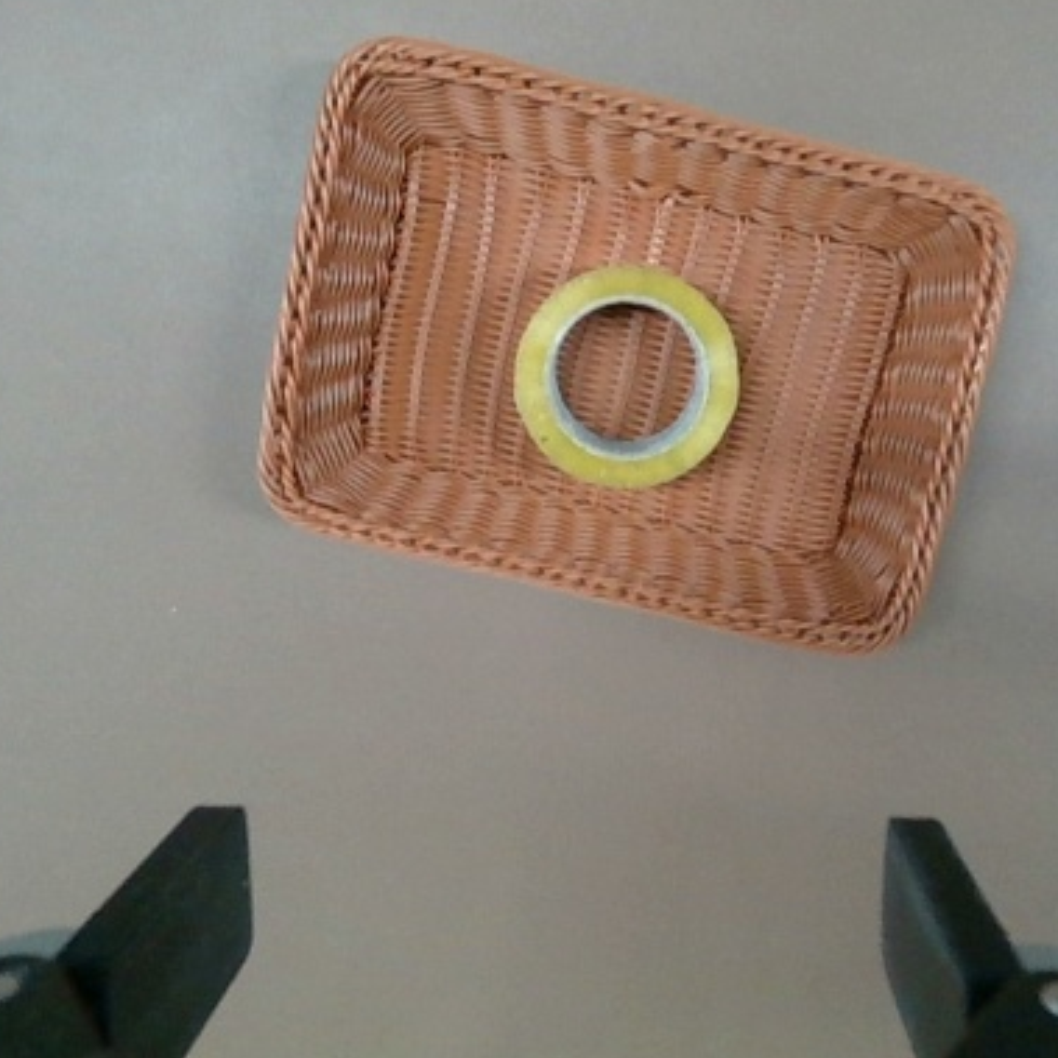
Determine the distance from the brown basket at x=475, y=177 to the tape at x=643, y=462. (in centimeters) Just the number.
17.8
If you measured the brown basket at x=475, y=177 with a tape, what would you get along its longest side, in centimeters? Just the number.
34.5
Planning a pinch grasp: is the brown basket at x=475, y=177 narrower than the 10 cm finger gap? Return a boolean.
false
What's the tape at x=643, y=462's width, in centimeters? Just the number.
11.2
